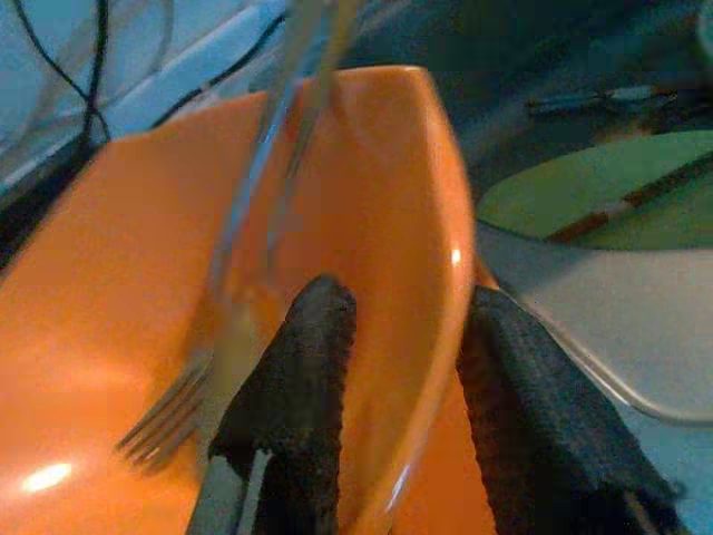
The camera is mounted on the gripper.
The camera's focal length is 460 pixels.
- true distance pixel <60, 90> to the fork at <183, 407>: 33.1 centimetres
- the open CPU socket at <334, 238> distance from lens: Not in the image
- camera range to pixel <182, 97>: 41.6 centimetres
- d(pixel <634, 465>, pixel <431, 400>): 2.9 centimetres
